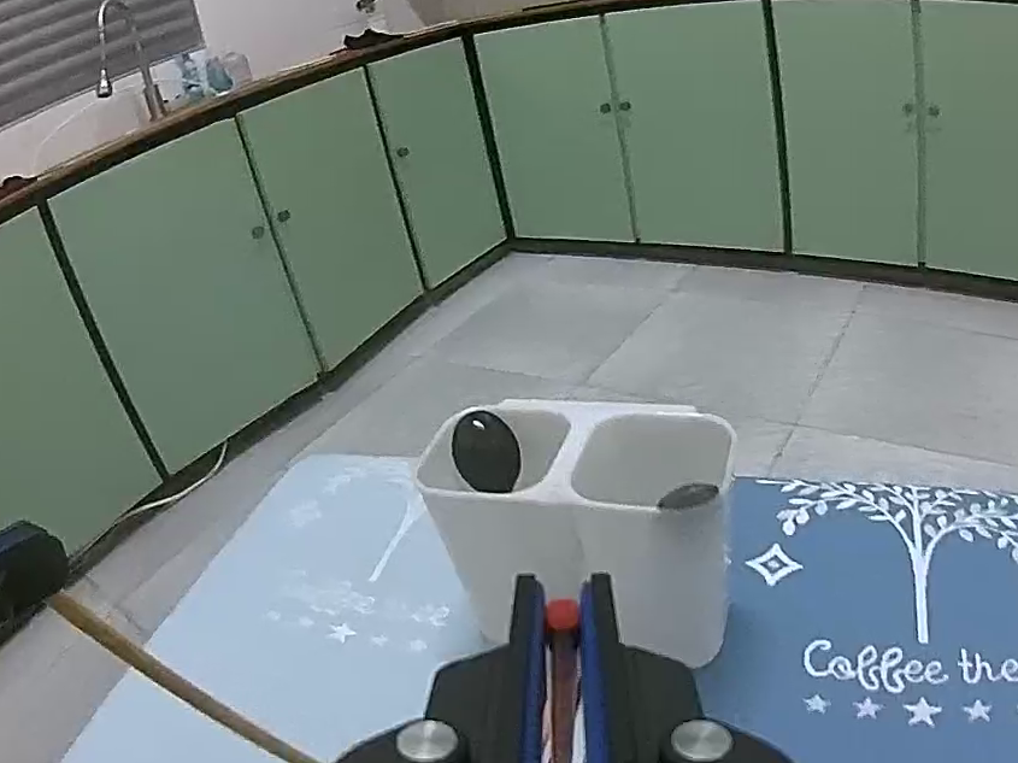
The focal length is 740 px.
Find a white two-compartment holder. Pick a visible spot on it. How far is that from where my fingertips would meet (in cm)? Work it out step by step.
Where the fingertips would meet: at (567, 622), depth ≈ 12.9 cm
White two-compartment holder: at (581, 514), depth ≈ 32.3 cm
Ahead = object depth − fingertip depth = 32.3 − 12.9 = 19.4 cm
Right of the fingertips ≈ 0.8 cm
Down from the fingertips ≈ 0.5 cm
Straight-line distance = √(ahead² + right² + down²) = √(19.4² + 0.8² + 0.5²) = 19.4 cm
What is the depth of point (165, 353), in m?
1.441
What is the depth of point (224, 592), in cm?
48.8
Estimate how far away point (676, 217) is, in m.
2.034
